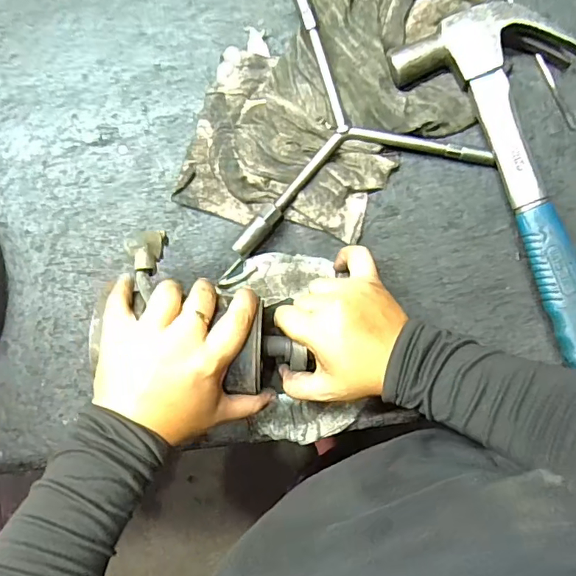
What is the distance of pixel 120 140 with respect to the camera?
461 mm

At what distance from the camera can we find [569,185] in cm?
41.1

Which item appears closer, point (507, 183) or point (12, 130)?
point (507, 183)

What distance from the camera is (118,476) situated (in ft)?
1.00

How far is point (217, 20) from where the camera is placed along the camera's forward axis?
45.8 centimetres

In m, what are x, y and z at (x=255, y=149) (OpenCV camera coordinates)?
(-0.027, -0.113, 0.422)

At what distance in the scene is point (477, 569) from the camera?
163 millimetres

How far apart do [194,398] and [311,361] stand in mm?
95

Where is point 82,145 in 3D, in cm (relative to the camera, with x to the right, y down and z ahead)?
(-18.8, -12.8, 46.6)

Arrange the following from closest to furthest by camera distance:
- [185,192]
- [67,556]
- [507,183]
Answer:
[67,556] < [507,183] < [185,192]

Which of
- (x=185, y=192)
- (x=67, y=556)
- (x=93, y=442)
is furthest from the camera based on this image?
(x=185, y=192)

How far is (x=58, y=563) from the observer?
0.878 feet

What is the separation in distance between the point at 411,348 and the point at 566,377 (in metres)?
0.10

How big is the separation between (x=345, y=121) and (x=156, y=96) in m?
0.17

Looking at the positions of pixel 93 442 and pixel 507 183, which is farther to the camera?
pixel 507 183

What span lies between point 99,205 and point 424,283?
0.981ft

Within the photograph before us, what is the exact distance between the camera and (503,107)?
38.6cm

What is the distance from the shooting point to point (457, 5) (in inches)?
16.21

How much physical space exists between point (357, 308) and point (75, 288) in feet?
0.86

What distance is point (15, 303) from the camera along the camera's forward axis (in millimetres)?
456

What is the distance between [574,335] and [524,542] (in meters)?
0.25

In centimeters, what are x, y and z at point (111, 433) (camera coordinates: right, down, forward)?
(-11.5, 9.6, 31.4)

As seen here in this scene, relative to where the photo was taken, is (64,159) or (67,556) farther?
(64,159)
